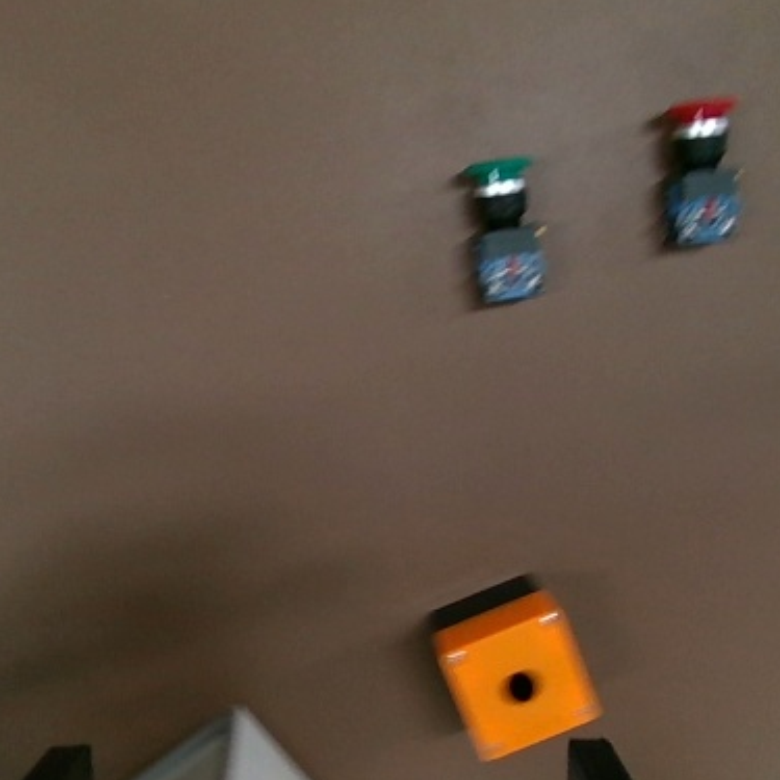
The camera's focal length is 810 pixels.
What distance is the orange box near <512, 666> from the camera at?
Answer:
Around 18.6 in.
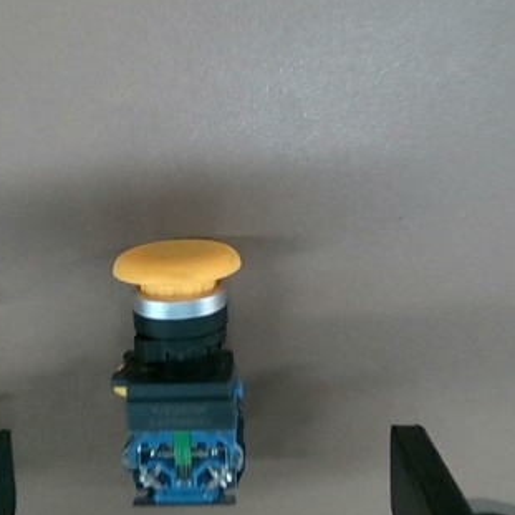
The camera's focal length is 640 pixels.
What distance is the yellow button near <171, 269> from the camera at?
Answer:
Around 7.6 in.
